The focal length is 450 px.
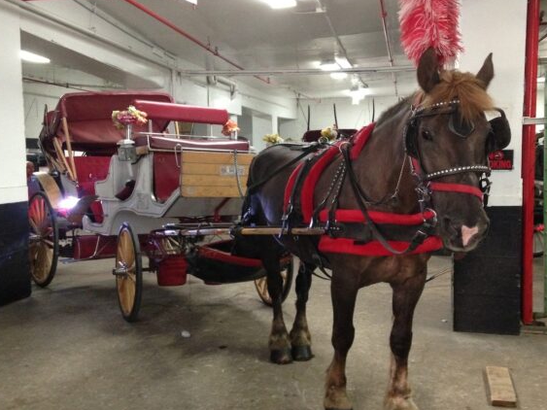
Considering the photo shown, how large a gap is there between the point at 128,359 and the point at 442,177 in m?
2.66

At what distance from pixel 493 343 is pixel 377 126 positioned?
2249 mm

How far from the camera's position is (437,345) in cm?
349

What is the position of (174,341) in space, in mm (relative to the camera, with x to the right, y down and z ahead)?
(-797, 1100, 3692)

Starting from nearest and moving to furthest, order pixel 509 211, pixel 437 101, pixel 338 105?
1. pixel 437 101
2. pixel 509 211
3. pixel 338 105

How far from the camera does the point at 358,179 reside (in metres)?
2.25

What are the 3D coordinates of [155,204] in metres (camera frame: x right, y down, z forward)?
(-1.01, -0.01, 3.93)

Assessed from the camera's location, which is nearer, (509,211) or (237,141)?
(509,211)

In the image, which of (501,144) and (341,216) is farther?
(341,216)

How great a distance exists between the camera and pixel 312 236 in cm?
254

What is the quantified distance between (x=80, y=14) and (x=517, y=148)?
20.2 feet

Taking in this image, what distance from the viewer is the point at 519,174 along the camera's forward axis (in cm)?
360

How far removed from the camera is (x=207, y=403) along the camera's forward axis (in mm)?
2687

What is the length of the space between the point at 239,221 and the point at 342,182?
1.36m

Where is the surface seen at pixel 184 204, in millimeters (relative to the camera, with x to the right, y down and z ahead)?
(-772, -5, 3941)

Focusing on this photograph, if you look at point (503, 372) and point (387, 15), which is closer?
point (503, 372)

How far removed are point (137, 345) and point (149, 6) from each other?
5588 mm

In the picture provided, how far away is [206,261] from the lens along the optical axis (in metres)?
3.75

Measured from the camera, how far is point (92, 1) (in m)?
6.88

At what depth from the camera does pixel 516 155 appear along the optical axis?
11.8ft

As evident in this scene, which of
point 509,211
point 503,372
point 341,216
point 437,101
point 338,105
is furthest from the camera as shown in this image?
point 338,105

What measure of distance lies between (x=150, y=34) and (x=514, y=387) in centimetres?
820

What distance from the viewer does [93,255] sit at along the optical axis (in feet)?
15.8
